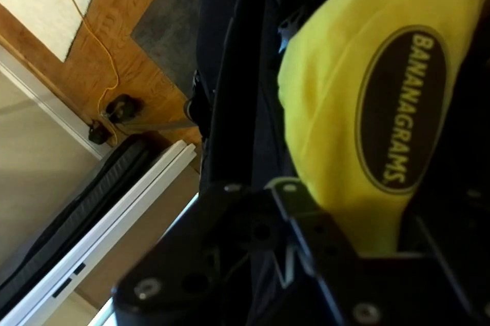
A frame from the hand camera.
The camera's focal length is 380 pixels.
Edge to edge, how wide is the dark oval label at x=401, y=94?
0.025 m.
